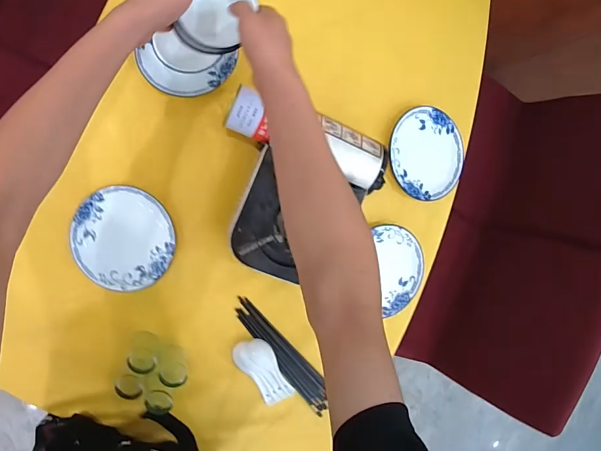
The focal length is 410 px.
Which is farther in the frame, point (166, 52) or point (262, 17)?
point (166, 52)

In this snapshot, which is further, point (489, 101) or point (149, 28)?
point (489, 101)

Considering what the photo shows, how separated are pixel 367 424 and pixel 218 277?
1.264 feet

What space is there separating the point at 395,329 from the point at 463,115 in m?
0.411

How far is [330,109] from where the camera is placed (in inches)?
25.10

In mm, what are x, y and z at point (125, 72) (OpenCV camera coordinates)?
(-263, -233, 546)

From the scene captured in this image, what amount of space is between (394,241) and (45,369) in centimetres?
63.8

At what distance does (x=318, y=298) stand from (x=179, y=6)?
31.1 centimetres

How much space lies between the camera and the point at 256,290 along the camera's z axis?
0.636 meters

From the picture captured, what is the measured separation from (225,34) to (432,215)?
0.479 m

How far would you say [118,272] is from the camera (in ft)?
1.857

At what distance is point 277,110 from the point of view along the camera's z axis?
0.397 metres

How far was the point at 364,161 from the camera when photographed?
57.8cm

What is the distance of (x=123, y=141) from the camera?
0.559 metres

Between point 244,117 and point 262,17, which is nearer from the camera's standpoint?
point 262,17

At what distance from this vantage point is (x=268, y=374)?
649 mm

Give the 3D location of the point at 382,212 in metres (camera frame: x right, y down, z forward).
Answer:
(0.140, -0.019, 0.684)

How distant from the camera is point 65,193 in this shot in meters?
0.546

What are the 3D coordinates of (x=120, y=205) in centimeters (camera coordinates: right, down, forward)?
(-26.2, -2.6, 55.2)

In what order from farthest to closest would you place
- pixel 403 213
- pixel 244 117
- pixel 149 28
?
pixel 403 213
pixel 244 117
pixel 149 28

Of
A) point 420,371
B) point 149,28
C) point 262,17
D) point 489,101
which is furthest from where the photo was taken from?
point 420,371

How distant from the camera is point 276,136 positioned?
402 mm

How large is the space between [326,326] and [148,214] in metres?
0.335
